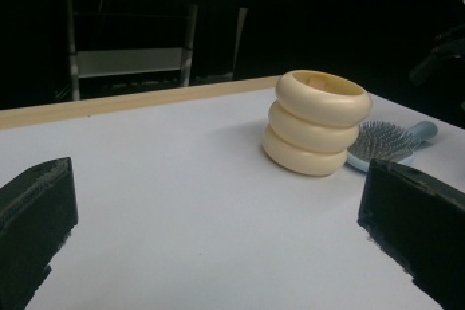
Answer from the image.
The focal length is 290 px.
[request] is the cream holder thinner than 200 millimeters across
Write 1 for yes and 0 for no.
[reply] 1
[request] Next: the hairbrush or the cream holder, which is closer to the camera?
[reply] Looks like the cream holder.
